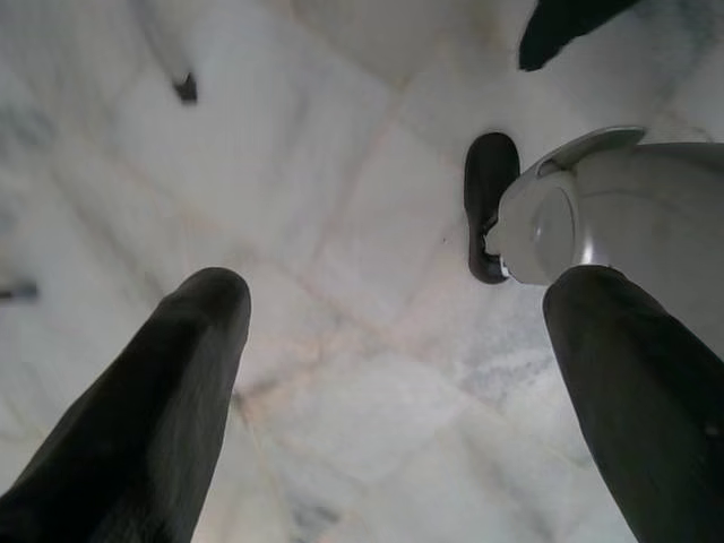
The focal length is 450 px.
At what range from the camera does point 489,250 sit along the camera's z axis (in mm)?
555

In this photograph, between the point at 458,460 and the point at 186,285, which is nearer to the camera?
the point at 186,285

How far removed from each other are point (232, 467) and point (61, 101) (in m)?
0.583

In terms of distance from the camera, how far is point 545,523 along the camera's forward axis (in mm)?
673

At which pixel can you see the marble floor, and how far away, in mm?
(339, 171), 585 mm

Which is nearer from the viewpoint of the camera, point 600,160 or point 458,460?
point 600,160

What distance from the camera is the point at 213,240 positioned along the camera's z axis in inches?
24.58

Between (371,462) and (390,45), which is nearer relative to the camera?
(390,45)

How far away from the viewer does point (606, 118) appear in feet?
1.772

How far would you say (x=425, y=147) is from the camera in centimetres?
56.8

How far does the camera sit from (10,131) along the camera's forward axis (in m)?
0.616

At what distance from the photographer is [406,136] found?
1.859ft

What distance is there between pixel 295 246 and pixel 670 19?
0.515 meters

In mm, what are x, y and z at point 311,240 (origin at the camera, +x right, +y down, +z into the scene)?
(-73, -46, 610)

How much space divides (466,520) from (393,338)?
313mm

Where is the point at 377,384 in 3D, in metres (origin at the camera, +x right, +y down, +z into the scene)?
(0.016, 0.156, 0.647)

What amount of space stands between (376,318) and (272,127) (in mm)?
287

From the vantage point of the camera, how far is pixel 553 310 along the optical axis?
3.95 inches
